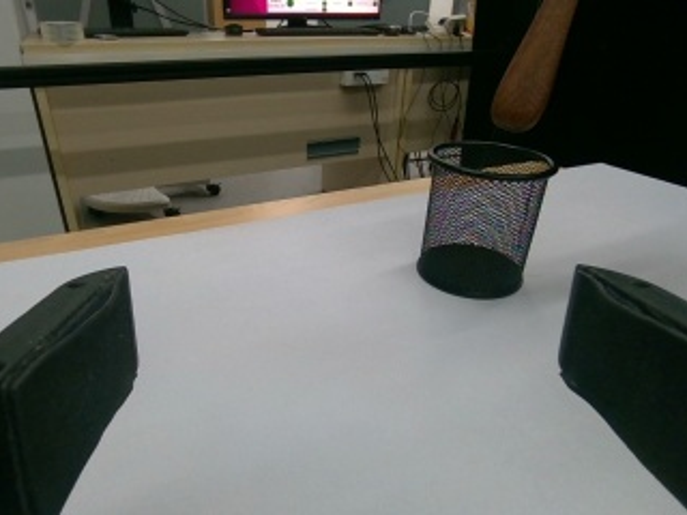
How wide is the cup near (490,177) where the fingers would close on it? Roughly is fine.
Close to 3 inches.
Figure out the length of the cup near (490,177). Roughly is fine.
I'd put the cup near (490,177) at 5 inches.
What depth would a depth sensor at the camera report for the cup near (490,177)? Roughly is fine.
Looks like 12 inches.
